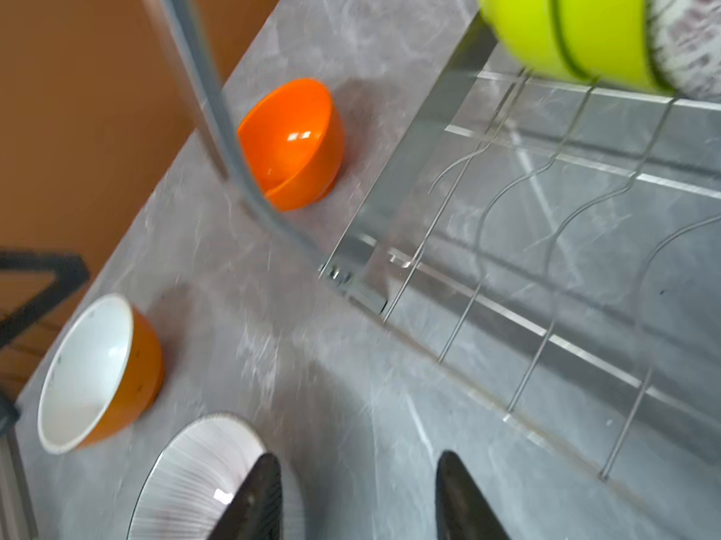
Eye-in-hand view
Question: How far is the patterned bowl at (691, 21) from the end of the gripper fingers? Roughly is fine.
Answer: approx. 19 cm

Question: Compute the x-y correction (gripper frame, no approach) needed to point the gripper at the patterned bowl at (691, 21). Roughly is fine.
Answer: right by 13 cm and up by 9 cm

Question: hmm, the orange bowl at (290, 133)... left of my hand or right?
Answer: left

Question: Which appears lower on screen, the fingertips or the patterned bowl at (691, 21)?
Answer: the fingertips

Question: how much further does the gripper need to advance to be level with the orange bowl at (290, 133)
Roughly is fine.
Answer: approx. 31 cm

